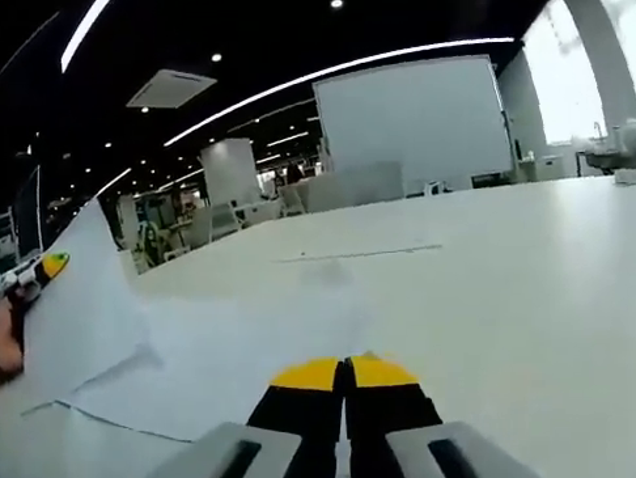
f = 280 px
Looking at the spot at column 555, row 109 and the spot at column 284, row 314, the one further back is the spot at column 555, row 109.
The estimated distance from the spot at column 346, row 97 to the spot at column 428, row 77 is 41 cm.
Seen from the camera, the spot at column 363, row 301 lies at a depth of 26 cm.
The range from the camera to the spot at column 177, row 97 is 300 cm.
